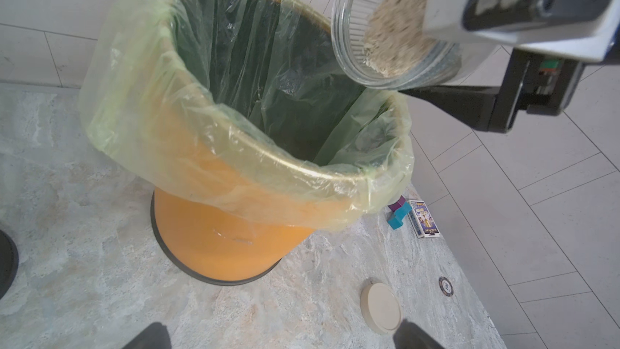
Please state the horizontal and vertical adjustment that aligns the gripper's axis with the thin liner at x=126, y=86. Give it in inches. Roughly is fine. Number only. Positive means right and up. [-4, 3]
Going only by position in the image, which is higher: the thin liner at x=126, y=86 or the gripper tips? the thin liner at x=126, y=86
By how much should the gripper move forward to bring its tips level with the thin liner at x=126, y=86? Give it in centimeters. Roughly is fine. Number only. 11
